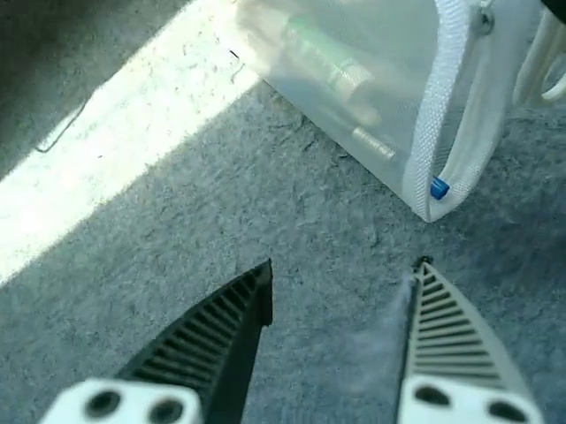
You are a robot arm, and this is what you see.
Who's farther from the camera here, the surface at (233, 86) or the surface at (412, 393)?
surface at (233, 86)
Which is nearer to the camera, would you say: the surface at (261, 56) or the surface at (486, 401)?
surface at (486, 401)
What is the depth value of the surface at (299, 392)? I need it in mm. Just the number.
272
What's the z-distance of the surface at (276, 123) from the camera? I need it in mm. Just the number.
300
What's the camera's distance to the surface at (305, 324)? I need it in mm. Just the number.
276
How distant is the surface at (299, 392) from the surface at (412, 393)? I need it in mm. Just the number.
218
